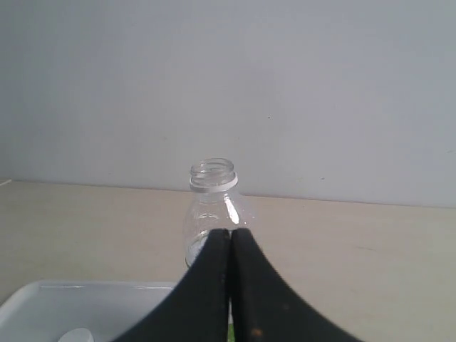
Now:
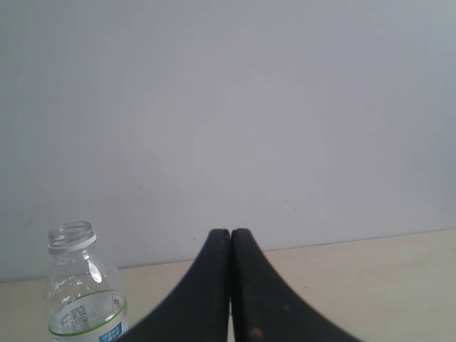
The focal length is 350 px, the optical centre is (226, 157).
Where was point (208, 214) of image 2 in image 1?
[343, 154]
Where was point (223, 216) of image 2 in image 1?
[360, 160]
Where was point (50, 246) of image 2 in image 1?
[191, 183]
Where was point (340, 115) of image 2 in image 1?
out of view
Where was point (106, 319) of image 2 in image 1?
hidden
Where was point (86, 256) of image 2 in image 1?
[227, 200]
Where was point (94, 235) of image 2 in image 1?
[235, 177]
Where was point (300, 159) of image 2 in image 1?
out of view
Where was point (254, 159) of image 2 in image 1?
[415, 96]
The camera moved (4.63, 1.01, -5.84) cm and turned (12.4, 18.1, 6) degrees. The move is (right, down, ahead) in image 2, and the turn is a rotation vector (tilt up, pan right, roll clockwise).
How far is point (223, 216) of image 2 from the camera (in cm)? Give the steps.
In image 1: (360, 160)
Lens distortion: small
Without the rotation = (360, 160) rotated by (-12.4, -18.1, -6) degrees = (248, 227)
Parallax in x = 248 - 223 = 25 px
Pixels from centre = 248 - 226 = 22 px
Depth = (focal length · move right - pixels from centre · move ahead) / parallax = (350 · 4.63 - 22 · (-5.84)) / 25 = (1620.5 - (-128.48)) / 25 = 1748.98 / 25 = 70.0 cm
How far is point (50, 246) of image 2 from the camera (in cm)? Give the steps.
In image 1: (191, 183)
Lens distortion: small
Without the rotation = (191, 183) rotated by (-12.4, -18.1, -6) degrees = (75, 279)
Parallax in y = 279 - 246 = 33 px
Pixels from centre = 279 - 157 = 122 px
Depth = (focal length · move down - pixels from centre · move ahead) / parallax = (350 · 1.01 - 122 · (-5.84)) / 33 = (353.5 - (-712.48)) / 33 = 1065.98 / 33 = 32.3 cm
